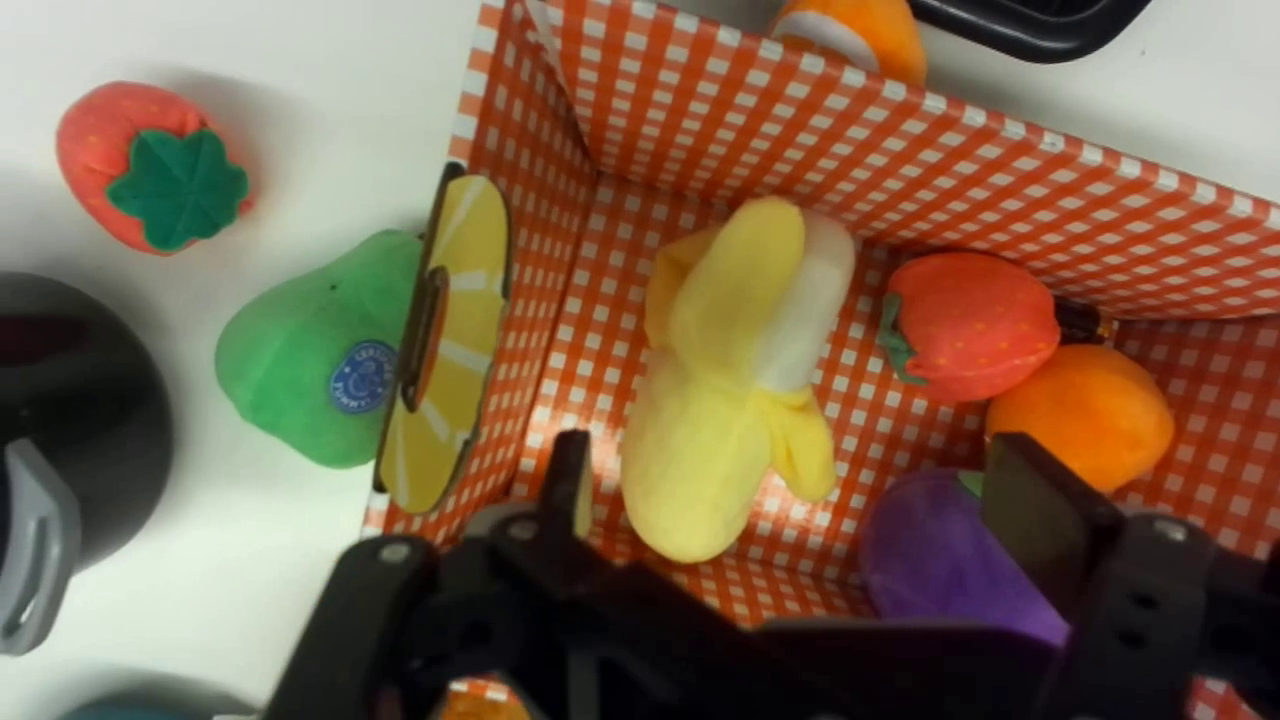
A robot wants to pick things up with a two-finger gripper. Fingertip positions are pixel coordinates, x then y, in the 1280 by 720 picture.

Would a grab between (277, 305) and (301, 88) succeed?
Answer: No

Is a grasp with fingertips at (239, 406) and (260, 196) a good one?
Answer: No

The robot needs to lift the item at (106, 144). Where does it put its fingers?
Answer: [[160, 282], [188, 63]]

